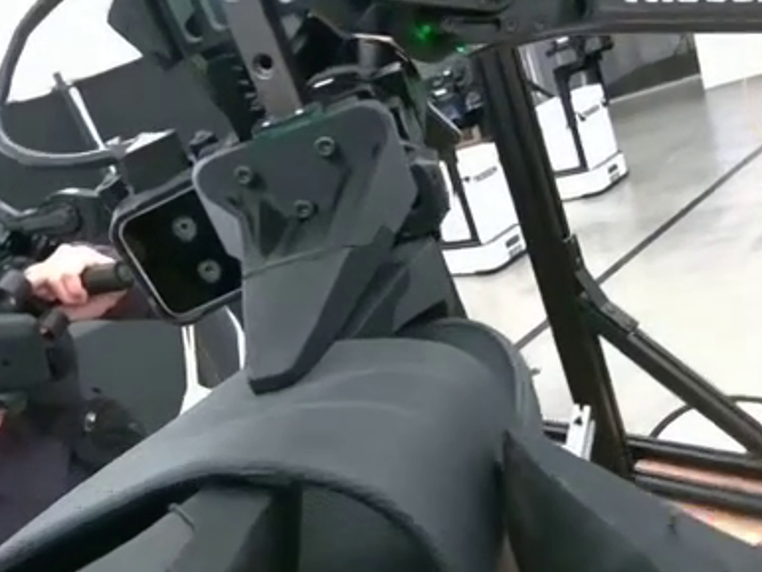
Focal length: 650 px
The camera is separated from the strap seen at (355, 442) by 9.9cm.
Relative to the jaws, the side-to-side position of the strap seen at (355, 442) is 0.8cm left.
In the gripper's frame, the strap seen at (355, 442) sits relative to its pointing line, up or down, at 0.7cm up.
